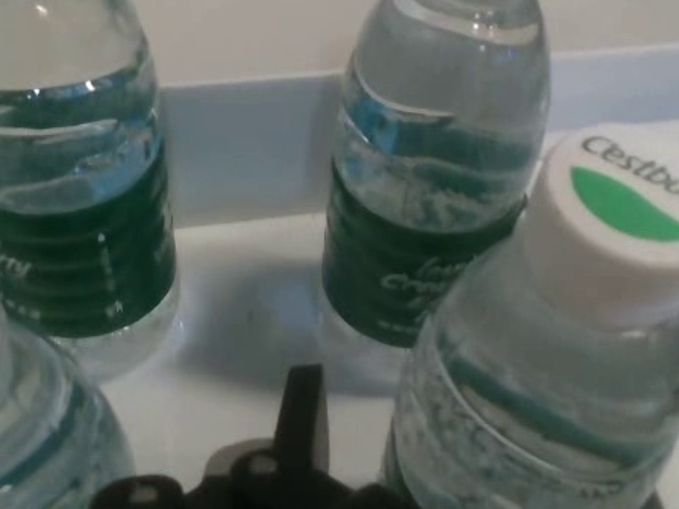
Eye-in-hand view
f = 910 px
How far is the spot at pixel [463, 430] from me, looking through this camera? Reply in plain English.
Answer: Depth: 184 mm.
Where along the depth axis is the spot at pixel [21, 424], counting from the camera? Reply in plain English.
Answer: Estimated at 148 mm.
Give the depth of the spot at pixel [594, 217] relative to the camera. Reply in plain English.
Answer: Close to 143 mm.
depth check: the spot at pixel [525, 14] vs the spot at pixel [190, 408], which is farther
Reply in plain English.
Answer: Farther: the spot at pixel [190, 408]
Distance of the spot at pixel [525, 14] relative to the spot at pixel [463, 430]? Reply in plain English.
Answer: About 104 mm apart.
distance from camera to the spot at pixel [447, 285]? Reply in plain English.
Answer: Estimated at 278 mm.
